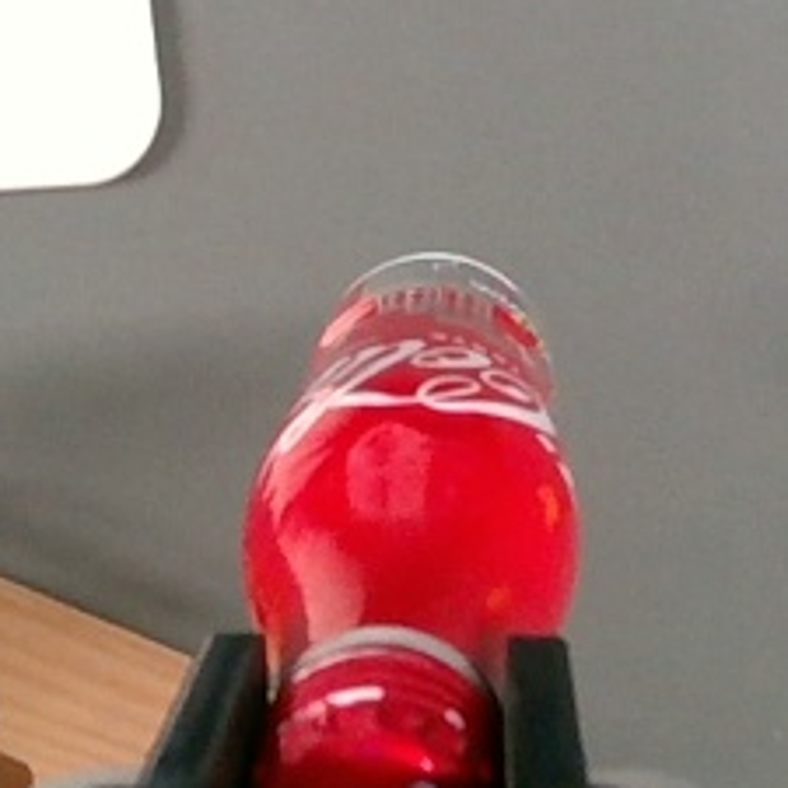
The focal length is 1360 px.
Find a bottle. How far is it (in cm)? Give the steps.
Position in the image: (408, 548)
Opposite edges: (253, 612), (562, 612)
Size in the image = 562 - 253 = 309 px
True size: about 4.4 cm
Distance from the camera = focal length * true size / size in the image = 1360 * 4.4 / 309 = 19.4 cm
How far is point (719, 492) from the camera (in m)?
0.580
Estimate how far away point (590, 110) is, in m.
0.547
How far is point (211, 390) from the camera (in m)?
0.578
